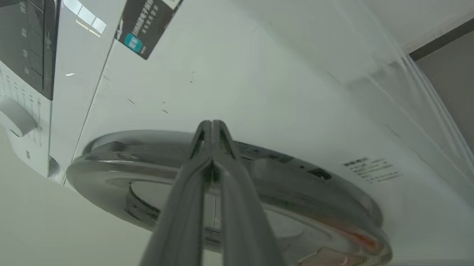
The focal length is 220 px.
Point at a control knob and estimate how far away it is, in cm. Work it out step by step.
Location: (13, 117)
Edge pixels: (0, 100), (27, 133)
Apparent size = √((27 − 0)² + (133 − 100)²) = 43 px
Physical size ≈ 5.1 cm
Depth = focal length × physical size ÷ apparent size = 220 × 5.1 ÷ 43 = 26.1 cm
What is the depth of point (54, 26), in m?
0.159
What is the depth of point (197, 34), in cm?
13.5
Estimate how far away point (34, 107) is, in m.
0.254
